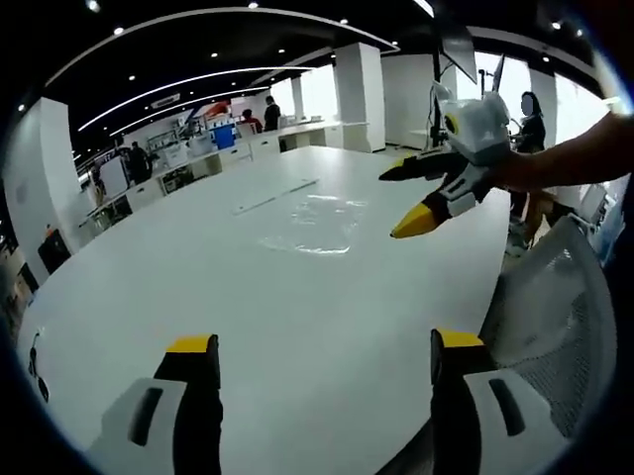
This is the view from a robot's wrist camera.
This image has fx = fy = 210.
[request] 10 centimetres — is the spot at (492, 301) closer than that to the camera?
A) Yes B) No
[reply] B
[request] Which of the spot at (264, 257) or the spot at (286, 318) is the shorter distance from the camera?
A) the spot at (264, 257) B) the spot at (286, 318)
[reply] B
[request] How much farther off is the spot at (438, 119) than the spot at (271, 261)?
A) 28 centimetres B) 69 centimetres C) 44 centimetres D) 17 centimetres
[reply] C
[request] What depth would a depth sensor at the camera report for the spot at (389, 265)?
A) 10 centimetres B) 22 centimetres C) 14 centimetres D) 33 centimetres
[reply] D
